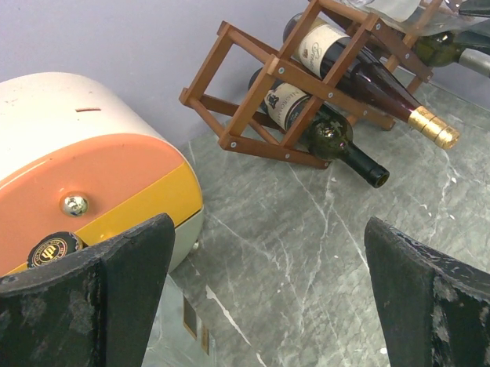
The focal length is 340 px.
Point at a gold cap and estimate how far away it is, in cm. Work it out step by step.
Pixel: (425, 121)
Endpoints: (411, 113), (455, 143)
Apparent size = √((455 − 411)² + (143 − 113)²) = 53 px
Real size ≈ 6.6 cm
Depth = focal length × real size / apparent size = 340 × 6.6 / 53 = 42.3 cm
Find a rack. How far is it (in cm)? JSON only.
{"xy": [362, 25], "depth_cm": 43.5}
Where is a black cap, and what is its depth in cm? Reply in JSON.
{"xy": [62, 242], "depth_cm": 18.7}
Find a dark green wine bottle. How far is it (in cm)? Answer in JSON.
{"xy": [438, 52], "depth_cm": 52.8}
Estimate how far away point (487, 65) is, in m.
0.485
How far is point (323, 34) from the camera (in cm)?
51.1
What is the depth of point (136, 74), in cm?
51.6
